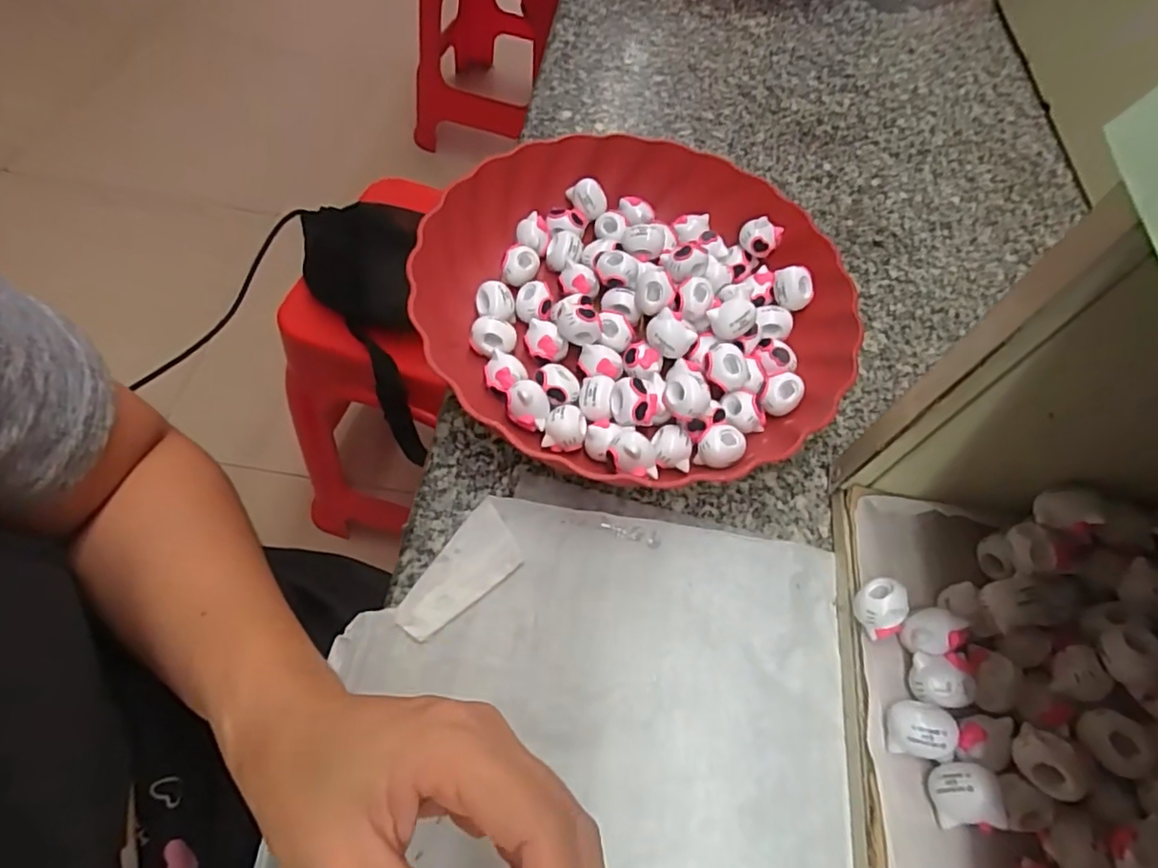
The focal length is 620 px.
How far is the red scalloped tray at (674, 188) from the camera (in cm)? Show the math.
Edge pixels: (408, 311), (857, 311)
Physical size ~ 25.8 cm
Size in pixels = 857 - 408 = 449 px
Distance from the camera = focal length * physical size / size in pixels = 620 * 25.8 / 449 = 35.6 cm
